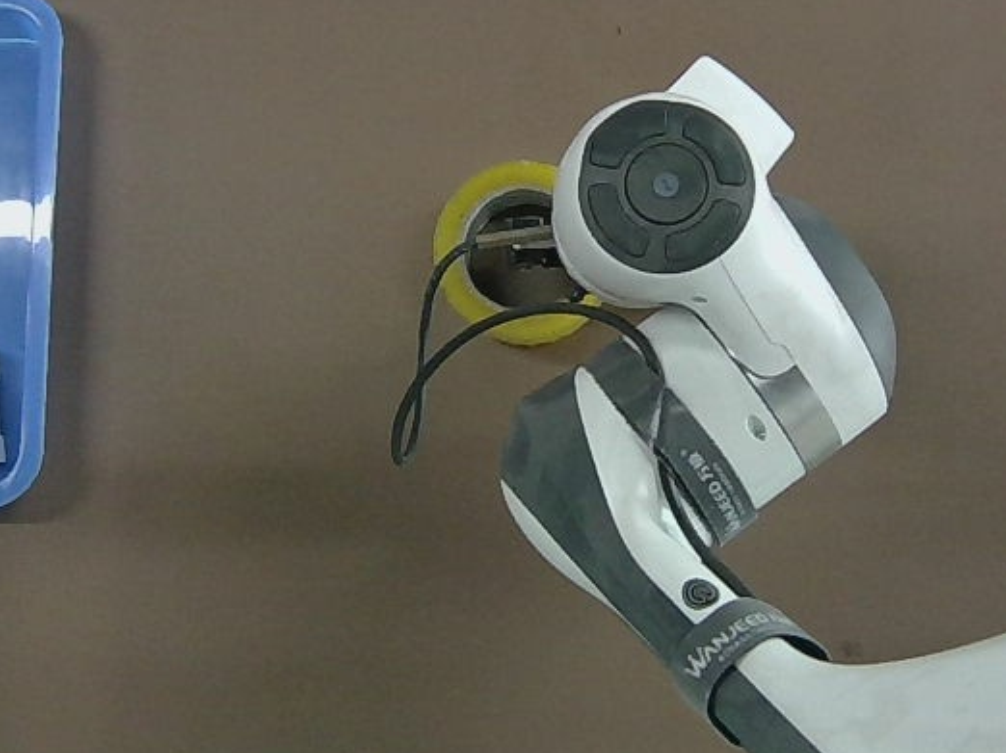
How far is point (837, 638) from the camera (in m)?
0.837
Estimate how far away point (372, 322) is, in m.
0.855
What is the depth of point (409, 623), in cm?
84.0
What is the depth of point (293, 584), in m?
0.842
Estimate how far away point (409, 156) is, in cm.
87.2
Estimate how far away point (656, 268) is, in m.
0.506
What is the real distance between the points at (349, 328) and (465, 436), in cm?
10.3
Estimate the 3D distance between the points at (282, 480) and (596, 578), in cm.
37.8
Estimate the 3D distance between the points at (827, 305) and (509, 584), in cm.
38.1
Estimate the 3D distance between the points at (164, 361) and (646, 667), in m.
0.366
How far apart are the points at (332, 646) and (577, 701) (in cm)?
15.9
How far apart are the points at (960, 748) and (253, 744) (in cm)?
54.6
